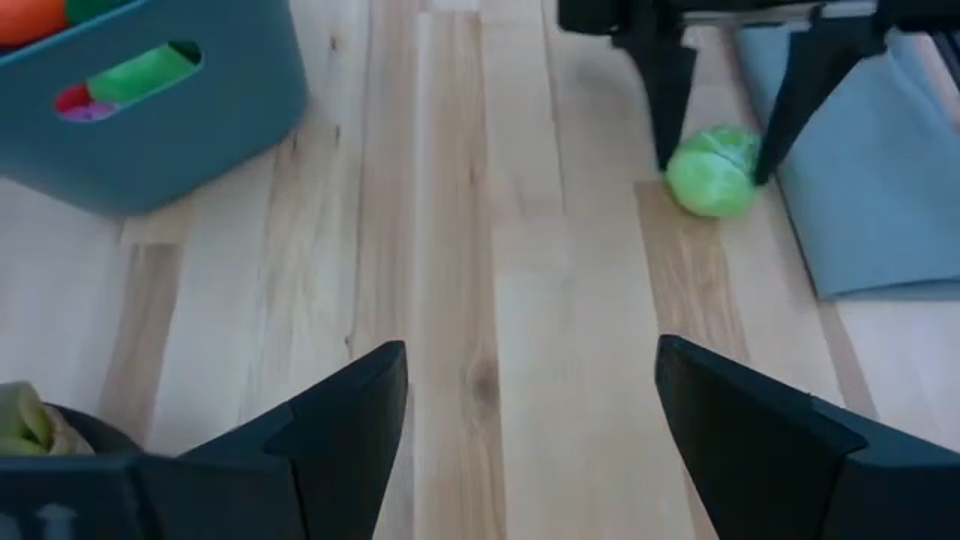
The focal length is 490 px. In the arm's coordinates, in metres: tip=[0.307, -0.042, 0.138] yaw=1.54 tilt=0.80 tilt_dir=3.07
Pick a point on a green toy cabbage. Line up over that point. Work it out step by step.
Green toy cabbage: pixel (713, 170)
Going straight down, the gripper lands at: (497, 440)
Offset right in the picture ~ 0.117 m
Offset up in the picture ~ 0.134 m
Picture right, in the arm's axes = (cos(yaw), sin(yaw)) = (cos(1.54), sin(1.54)) = (0.031, 1.000)
Picture up, in the arm's axes = (-sin(yaw), cos(yaw)) = (-1.000, 0.031)
Move = offset right * picture right + offset up * picture up = 0.117 * (0.031, 1.000) + 0.134 * (-1.000, 0.031) = (-0.130, 0.121) m
Target = tip + move = (0.307, -0.042) + (-0.130, 0.121) = (0.177, 0.079) m
Distance to move = sqrt((-0.130)**2 + 0.121**2) = 0.178 m
Lined up before the move (within 0.02 m)? 0.178 >= 0.02, so no
